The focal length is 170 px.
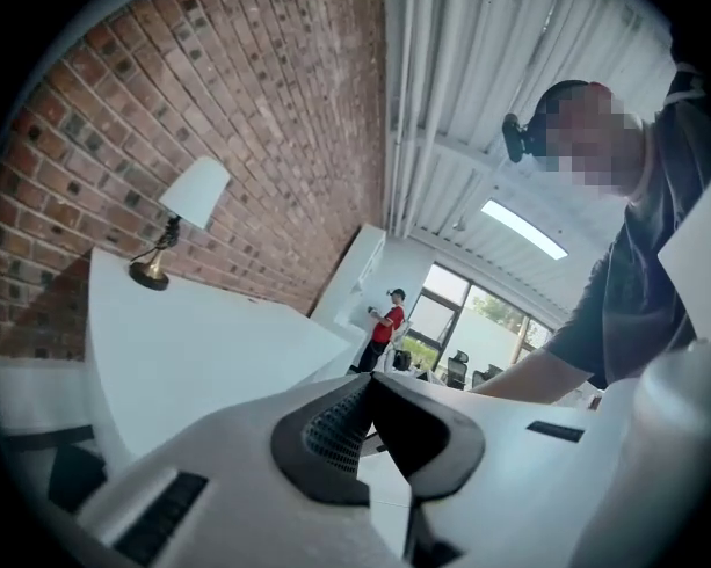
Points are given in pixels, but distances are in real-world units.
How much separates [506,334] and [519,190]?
298.5cm

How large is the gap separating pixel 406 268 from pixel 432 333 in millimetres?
1377

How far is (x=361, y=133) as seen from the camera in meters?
1.110

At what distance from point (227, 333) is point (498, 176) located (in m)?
2.310

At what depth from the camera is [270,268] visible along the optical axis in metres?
1.056

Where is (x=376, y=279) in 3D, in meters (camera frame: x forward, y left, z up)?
(3.179, -0.381, 0.075)

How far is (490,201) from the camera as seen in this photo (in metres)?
1.438

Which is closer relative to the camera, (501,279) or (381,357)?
(381,357)

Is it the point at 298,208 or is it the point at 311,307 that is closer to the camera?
the point at 298,208

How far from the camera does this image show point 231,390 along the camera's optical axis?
0.264 metres

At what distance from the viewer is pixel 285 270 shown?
4.004 ft

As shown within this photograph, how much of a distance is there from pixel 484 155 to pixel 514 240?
1503mm

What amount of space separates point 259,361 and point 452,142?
230.0 cm

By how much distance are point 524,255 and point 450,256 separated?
1353 mm

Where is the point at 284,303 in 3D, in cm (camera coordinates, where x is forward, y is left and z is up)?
(139.9, 58.4, -15.6)

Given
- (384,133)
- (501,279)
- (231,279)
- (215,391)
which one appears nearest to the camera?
(215,391)

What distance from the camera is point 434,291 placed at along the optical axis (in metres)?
3.336

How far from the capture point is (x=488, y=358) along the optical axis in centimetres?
280.6

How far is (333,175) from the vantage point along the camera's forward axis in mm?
1138

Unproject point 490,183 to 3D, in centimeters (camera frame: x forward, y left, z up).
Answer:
(156.6, -155.3, 119.3)

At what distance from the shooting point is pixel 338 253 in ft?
6.324

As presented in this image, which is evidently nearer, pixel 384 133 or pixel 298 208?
pixel 298 208

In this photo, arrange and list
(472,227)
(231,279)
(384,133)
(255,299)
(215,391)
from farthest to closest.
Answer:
1. (472,227)
2. (384,133)
3. (255,299)
4. (231,279)
5. (215,391)
